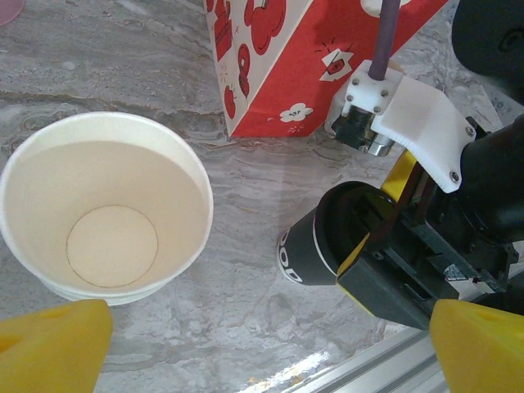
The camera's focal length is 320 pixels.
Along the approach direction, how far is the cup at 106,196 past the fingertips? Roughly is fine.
Roughly 13 centimetres
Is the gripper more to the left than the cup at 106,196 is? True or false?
False
